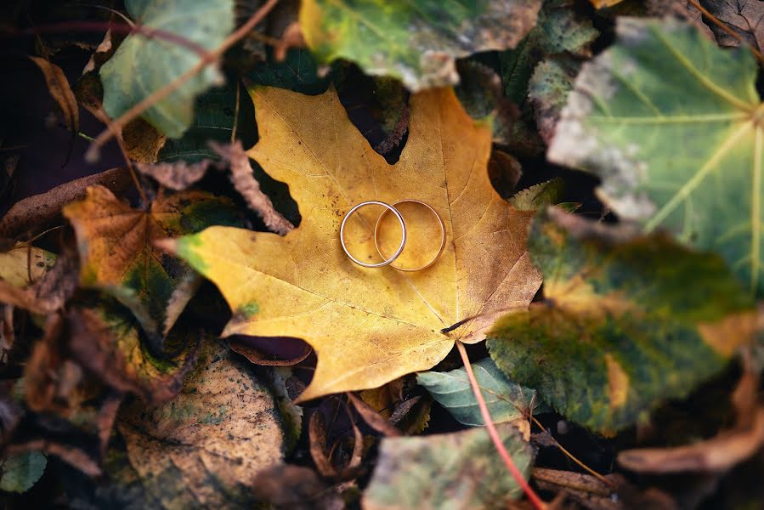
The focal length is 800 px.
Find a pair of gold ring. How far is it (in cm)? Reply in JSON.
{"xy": [402, 237], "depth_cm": 24.0}
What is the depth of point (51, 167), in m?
0.256
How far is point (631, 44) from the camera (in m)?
0.206
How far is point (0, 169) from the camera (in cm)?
25.5
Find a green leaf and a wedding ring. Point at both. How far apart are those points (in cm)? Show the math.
Green leaf: at (620, 322), depth: about 20.3 cm
Wedding ring: at (400, 249), depth: about 23.4 cm
Offset across the image: about 5.8 cm
Depth offset = 23.4 - 20.3 = 3.1 cm
Total distance = sqrt(offset across the image^2 + depth offset^2) = sqrt(5.8^2 + 3.1^2) = 6.6 cm
